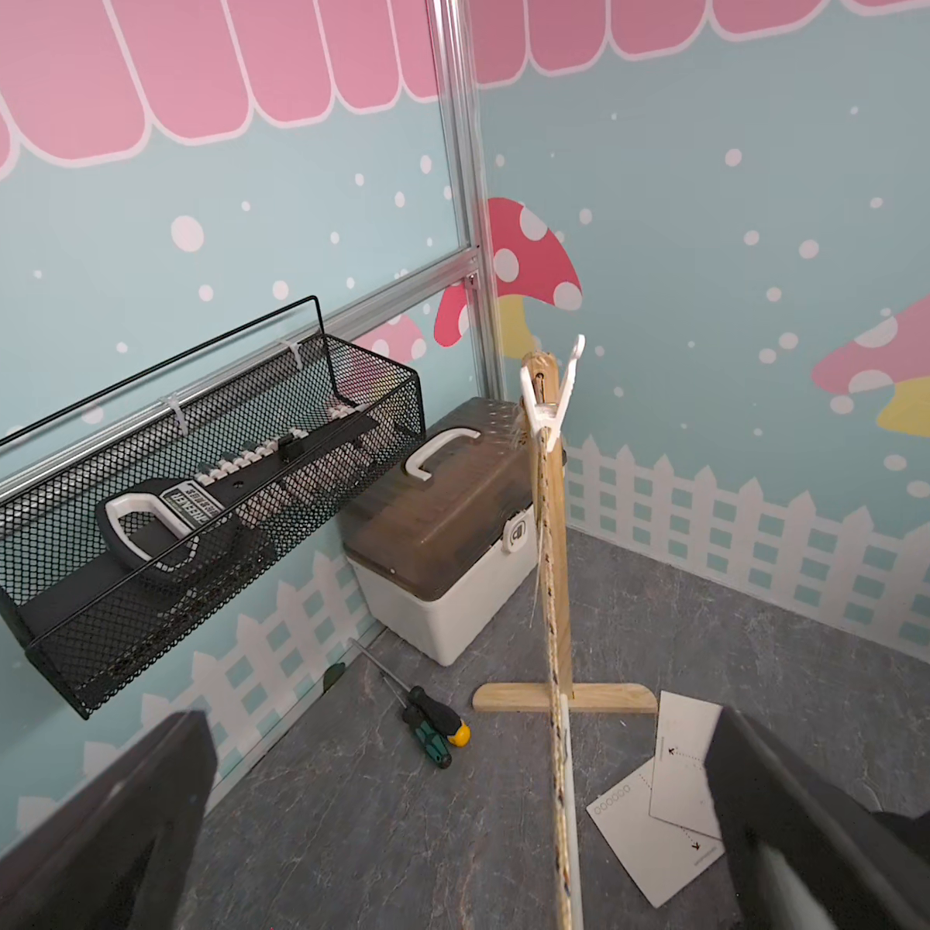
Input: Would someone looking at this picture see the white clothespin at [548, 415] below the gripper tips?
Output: No.
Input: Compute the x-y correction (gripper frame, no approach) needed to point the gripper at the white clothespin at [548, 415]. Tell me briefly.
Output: It's 59 millimeters right and 41 millimeters down.
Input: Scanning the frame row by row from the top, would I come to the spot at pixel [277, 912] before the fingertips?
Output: No.
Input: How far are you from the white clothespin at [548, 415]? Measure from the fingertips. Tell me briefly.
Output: Something like 250 millimeters.
